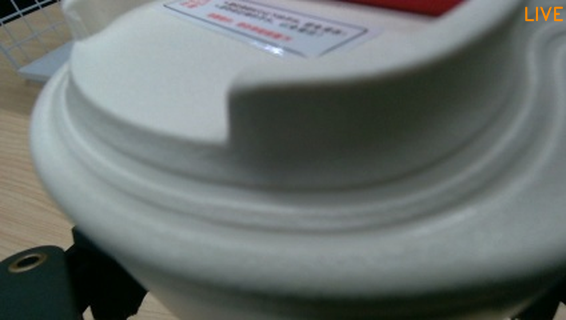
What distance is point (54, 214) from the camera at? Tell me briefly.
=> The range from the camera to point (54, 214) is 8.3in.
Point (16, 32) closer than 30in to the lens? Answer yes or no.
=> yes
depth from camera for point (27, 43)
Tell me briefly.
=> The estimated depth of point (27, 43) from the camera is 17.1in.
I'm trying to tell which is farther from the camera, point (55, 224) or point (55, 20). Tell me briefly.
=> From the camera's viewpoint, the farther of point (55, 224) and point (55, 20) is point (55, 20).
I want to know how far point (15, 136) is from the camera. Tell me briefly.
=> Relative to the camera, point (15, 136) sits at a depth of 10.9in.
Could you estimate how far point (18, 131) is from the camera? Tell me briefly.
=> Point (18, 131) appears at a camera distance of 11.2in.
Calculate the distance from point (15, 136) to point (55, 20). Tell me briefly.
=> Going straight from point (15, 136) to point (55, 20) covers 13.1in.
